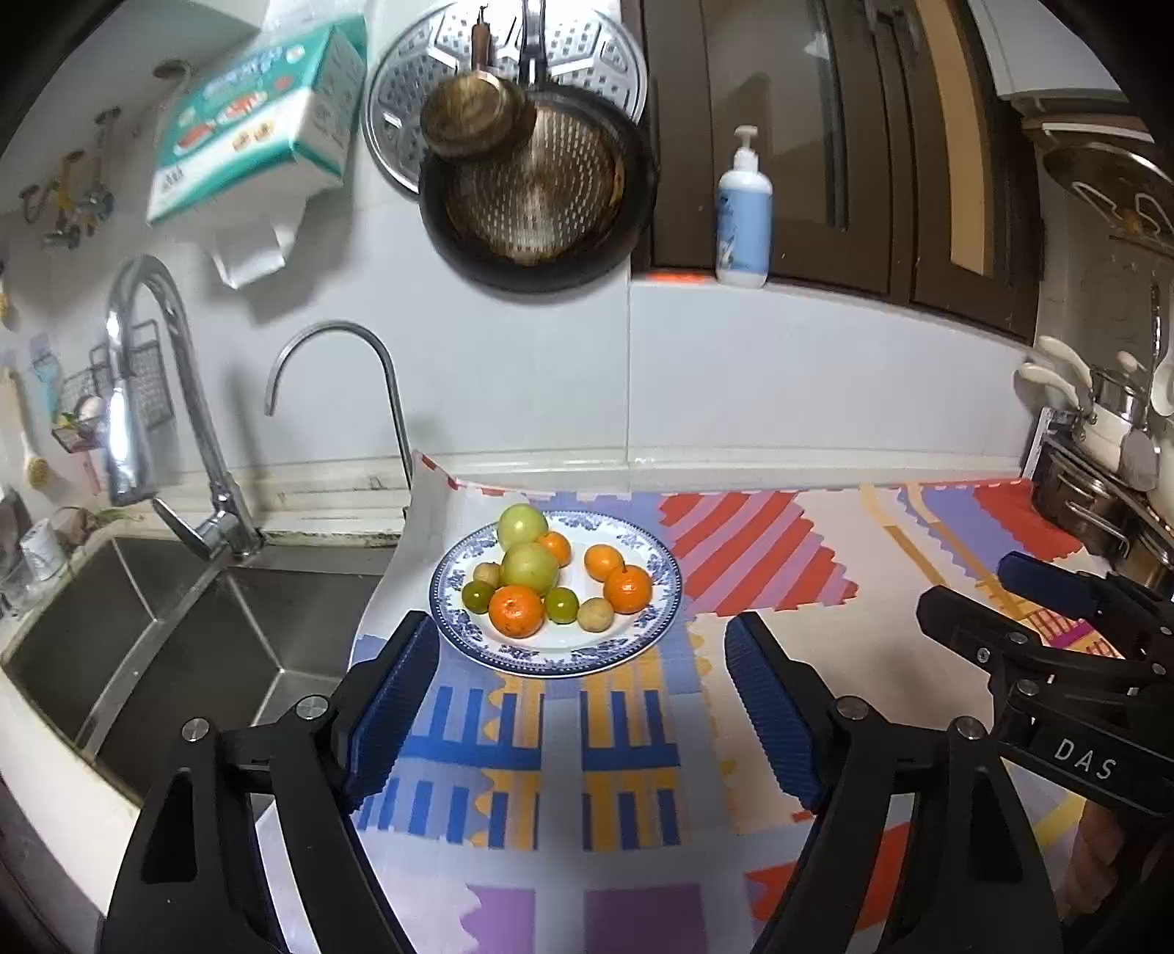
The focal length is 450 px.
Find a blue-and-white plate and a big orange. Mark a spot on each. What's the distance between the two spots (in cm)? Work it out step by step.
Blue-and-white plate: at (556, 650), depth ~ 32.4 cm
Big orange: at (515, 607), depth ~ 33.0 cm
Difference across the image ~ 4.4 cm
Depth difference = 33.0 - 32.4 = 0.6 cm
Total distance = sqrt(difference across the image**2 + depth difference**2) = sqrt(4.4**2 + 0.6**2) = 4.4 cm
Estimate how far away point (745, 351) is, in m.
0.451
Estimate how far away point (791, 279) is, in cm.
46.9
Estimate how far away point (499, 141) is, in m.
0.285
